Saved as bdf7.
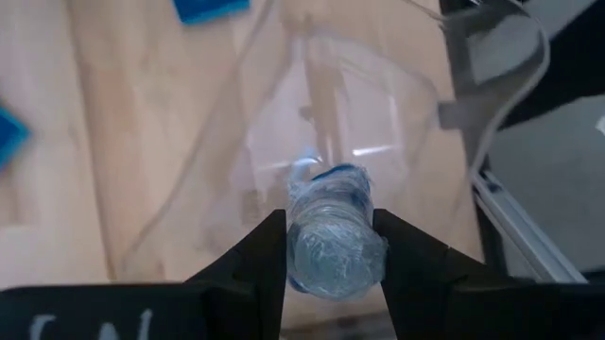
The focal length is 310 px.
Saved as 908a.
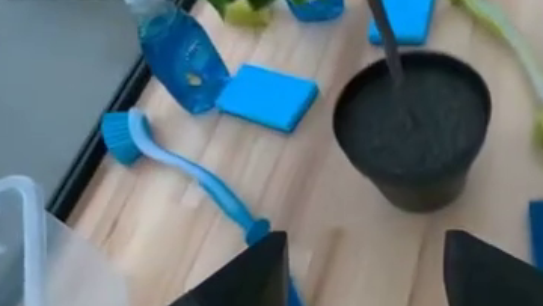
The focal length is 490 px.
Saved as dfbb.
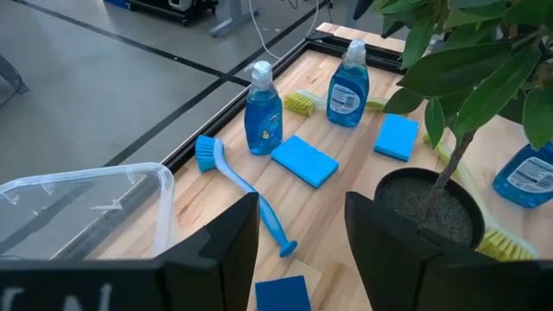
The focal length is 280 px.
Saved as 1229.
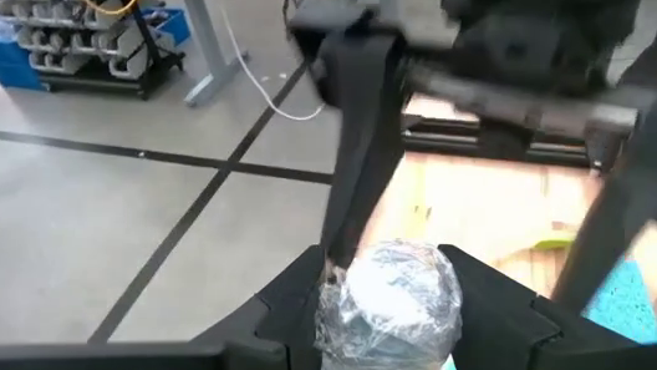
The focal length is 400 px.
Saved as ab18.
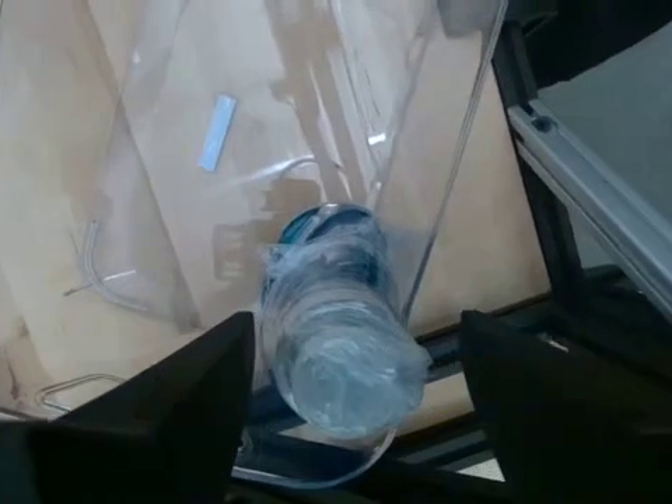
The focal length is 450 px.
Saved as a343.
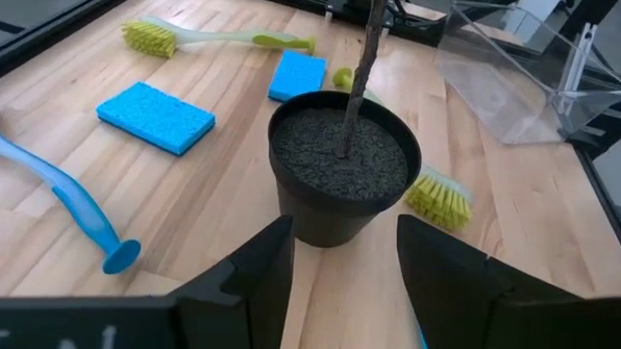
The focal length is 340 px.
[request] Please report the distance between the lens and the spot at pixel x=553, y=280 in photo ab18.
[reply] The spot at pixel x=553, y=280 in photo ab18 is at a depth of 10.7 inches.
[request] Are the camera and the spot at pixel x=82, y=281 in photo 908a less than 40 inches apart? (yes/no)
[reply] yes
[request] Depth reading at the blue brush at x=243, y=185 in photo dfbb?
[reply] The blue brush at x=243, y=185 in photo dfbb has a depth from the camera of 17.5 inches.
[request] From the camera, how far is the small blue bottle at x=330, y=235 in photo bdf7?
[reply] The distance from the camera to the small blue bottle at x=330, y=235 in photo bdf7 comes out to 3.2 inches.
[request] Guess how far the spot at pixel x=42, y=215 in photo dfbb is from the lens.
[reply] The depth of the spot at pixel x=42, y=215 in photo dfbb is 12.1 inches.
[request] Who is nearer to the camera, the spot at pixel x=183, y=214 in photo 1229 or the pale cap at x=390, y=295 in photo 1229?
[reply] Looking at the spot at pixel x=183, y=214 in photo 1229 and the pale cap at x=390, y=295 in photo 1229, what sits nearer the lens is the pale cap at x=390, y=295 in photo 1229.
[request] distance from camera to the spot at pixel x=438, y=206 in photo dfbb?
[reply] Looking through the camera, the spot at pixel x=438, y=206 in photo dfbb is about 13.5 inches away.
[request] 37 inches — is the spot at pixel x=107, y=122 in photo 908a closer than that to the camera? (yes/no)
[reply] yes
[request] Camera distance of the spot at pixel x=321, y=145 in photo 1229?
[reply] The z-distance from the camera to the spot at pixel x=321, y=145 in photo 1229 is 84.9 inches.
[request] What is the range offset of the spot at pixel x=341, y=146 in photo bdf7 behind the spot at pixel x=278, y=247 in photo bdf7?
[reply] Taking the spot at pixel x=278, y=247 in photo bdf7 as the reference, the spot at pixel x=341, y=146 in photo bdf7 is farther away by 7.9 inches.
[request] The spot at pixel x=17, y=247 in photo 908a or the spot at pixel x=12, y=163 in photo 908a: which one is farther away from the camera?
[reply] Seen from the camera, of the spot at pixel x=17, y=247 in photo 908a and the spot at pixel x=12, y=163 in photo 908a the further one is the spot at pixel x=12, y=163 in photo 908a.
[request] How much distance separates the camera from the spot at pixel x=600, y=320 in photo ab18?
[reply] Along the camera's viewing axis, the spot at pixel x=600, y=320 in photo ab18 is 8.6 inches out.
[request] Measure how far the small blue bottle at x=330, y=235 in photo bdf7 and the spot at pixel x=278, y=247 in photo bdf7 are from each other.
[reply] Straight-line distance, the small blue bottle at x=330, y=235 in photo bdf7 to the spot at pixel x=278, y=247 in photo bdf7: 0.6 inches.
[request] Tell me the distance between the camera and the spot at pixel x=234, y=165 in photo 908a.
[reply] The depth of the spot at pixel x=234, y=165 in photo 908a is 20.7 inches.
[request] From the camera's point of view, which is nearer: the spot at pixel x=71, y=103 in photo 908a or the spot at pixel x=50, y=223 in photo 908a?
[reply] In the depth comparison of the spot at pixel x=71, y=103 in photo 908a and the spot at pixel x=50, y=223 in photo 908a, the closer one is the spot at pixel x=50, y=223 in photo 908a.
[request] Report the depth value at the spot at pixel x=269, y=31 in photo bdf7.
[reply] The spot at pixel x=269, y=31 in photo bdf7 appears at a camera distance of 10.9 inches.
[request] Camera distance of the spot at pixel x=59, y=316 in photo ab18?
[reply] The distance between the lens and the spot at pixel x=59, y=316 in photo ab18 is 9.6 inches.
